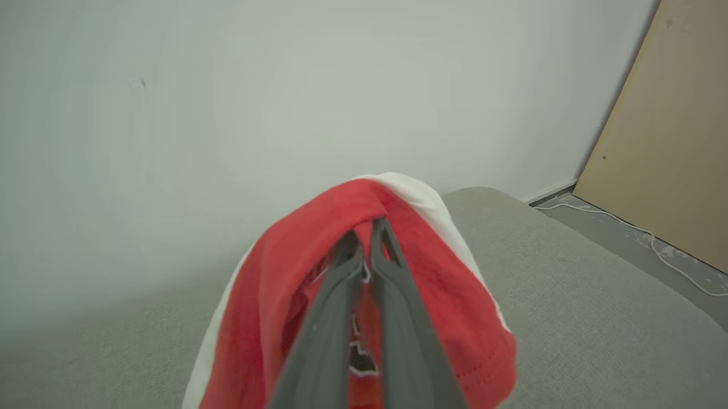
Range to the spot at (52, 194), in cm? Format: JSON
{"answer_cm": 35.3}
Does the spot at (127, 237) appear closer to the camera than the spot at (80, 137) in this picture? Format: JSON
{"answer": false}
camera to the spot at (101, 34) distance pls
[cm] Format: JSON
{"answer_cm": 31.1}
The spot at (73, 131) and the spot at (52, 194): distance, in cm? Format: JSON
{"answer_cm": 9.5}
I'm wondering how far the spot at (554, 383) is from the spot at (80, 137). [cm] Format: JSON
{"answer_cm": 62.1}
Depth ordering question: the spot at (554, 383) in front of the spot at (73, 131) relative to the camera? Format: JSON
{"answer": true}
